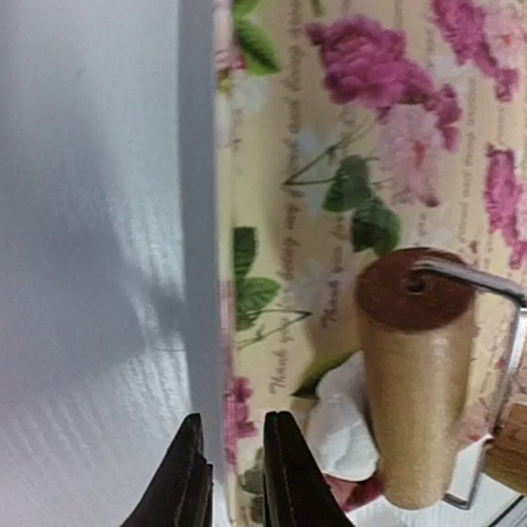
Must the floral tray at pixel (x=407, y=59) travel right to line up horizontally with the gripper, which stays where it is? no
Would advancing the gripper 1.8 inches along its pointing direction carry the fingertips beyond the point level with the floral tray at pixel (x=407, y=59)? no
